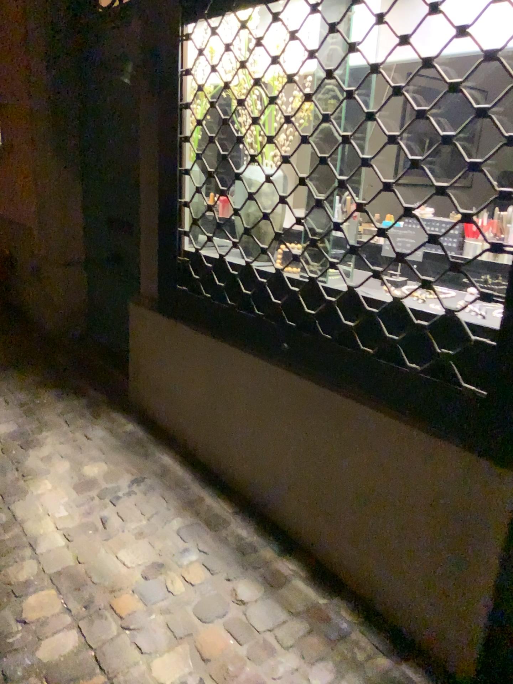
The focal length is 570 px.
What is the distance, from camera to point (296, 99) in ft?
6.53

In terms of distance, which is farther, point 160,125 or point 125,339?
point 125,339

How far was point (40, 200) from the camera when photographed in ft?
11.7

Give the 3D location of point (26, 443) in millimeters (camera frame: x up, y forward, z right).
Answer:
(-474, 2463, -994)

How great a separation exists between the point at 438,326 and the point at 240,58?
1.28 metres

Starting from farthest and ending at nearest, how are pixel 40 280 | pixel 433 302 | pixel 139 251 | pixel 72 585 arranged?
1. pixel 40 280
2. pixel 139 251
3. pixel 72 585
4. pixel 433 302

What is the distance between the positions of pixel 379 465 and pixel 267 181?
105 centimetres

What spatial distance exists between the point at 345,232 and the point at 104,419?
1.58 meters

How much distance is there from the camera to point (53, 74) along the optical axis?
3240mm

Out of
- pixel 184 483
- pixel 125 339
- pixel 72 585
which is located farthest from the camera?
pixel 125 339

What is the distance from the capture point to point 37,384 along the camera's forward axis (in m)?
3.01

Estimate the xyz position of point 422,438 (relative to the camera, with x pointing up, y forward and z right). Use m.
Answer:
(-0.28, 1.55, 0.46)

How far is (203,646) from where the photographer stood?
1.57m

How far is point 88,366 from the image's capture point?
10.7 ft

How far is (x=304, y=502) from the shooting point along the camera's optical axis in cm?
196

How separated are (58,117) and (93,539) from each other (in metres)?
2.46

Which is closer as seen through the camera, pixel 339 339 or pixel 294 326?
pixel 339 339

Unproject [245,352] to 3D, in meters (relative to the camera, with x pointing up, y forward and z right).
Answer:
(-0.07, 2.12, -0.04)

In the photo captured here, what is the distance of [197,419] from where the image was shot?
2432 millimetres

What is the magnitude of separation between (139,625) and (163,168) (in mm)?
1786

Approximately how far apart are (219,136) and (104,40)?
56.9 inches

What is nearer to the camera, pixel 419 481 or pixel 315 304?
pixel 419 481

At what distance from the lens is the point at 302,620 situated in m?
1.68
